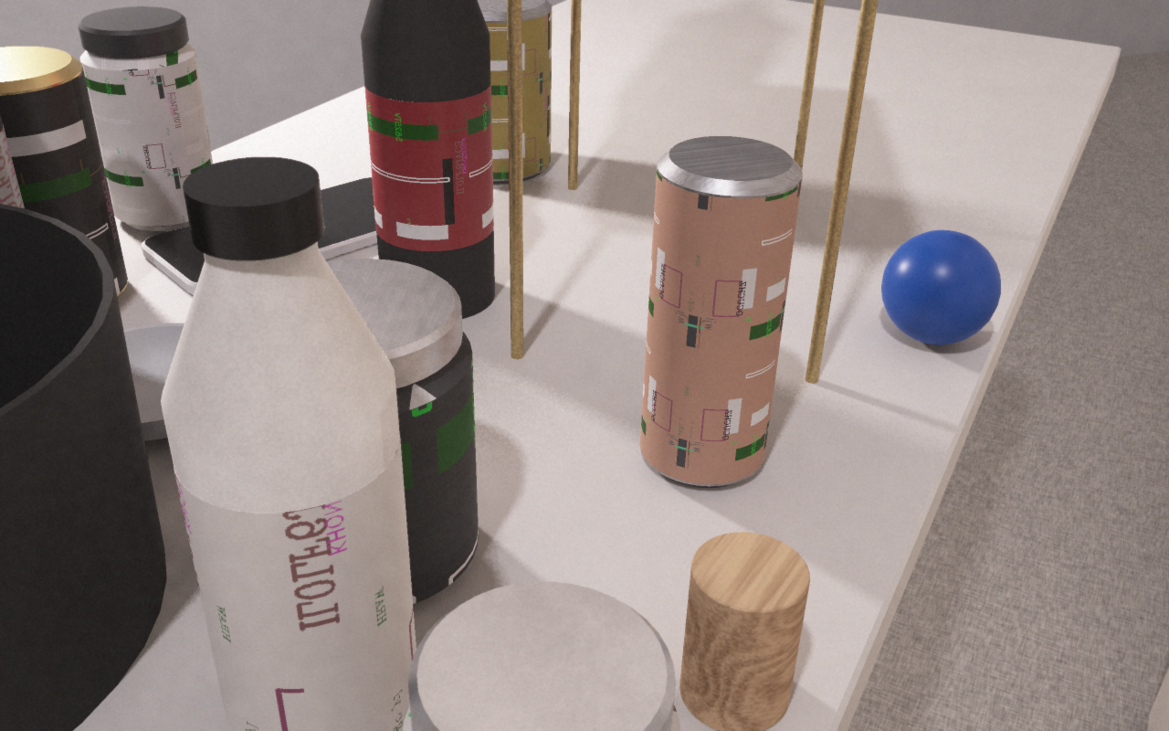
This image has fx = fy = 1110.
| sensor-to-cylinder at [742, 630] distance | 32.6 centimeters |
| depth reading for the can at [716, 306] | 40.8 centimeters |
| dist the can at [716, 306] to the bottle at [289, 464] | 19.3 centimeters |
